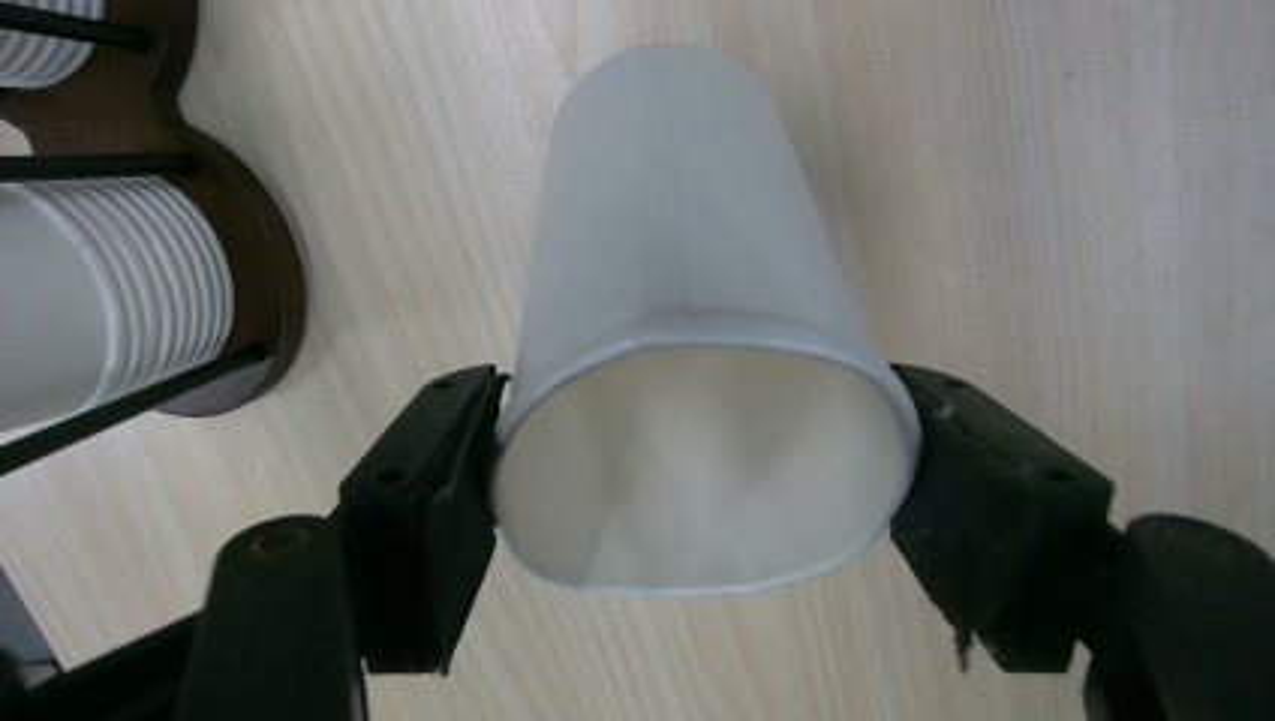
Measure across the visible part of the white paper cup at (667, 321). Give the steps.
Real span: about 4.5 cm
Edges: (527, 296), (885, 362)
Span in pixels = sqrt((885 - 527)^2 + (362 - 296)^2) = 364 px
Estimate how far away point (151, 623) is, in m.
0.301
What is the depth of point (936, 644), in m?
0.222
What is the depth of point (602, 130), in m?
0.098
